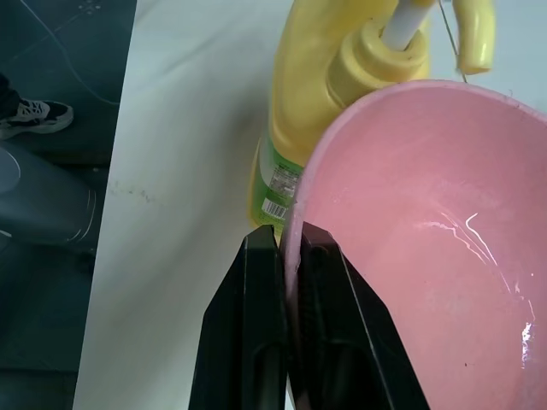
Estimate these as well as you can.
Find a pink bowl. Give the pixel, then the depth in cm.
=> (444,257), 14.3cm
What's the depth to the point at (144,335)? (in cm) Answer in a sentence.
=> As far as I can tell, the point at (144,335) is 21.8cm from the camera.
